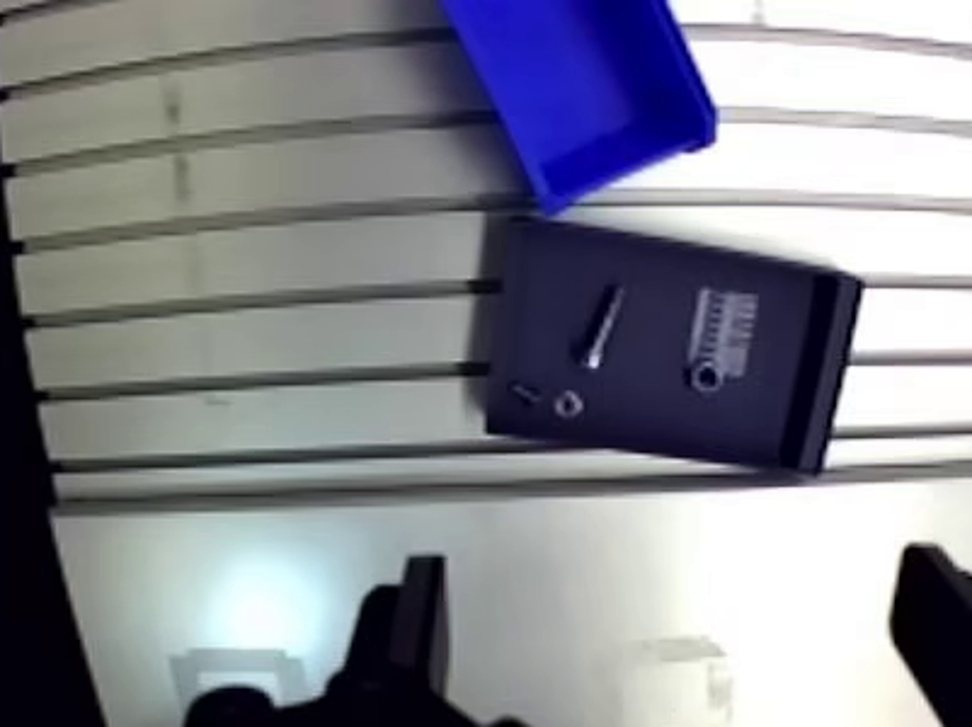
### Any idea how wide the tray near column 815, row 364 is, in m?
~0.131 meters

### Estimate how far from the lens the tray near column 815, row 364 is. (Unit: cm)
~53.7 centimeters

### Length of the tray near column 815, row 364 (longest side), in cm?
~21.1 centimeters

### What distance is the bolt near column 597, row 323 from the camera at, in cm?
~53.8 centimeters

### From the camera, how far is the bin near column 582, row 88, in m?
~0.498 meters

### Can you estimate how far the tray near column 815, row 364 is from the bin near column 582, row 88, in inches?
~8.4 inches

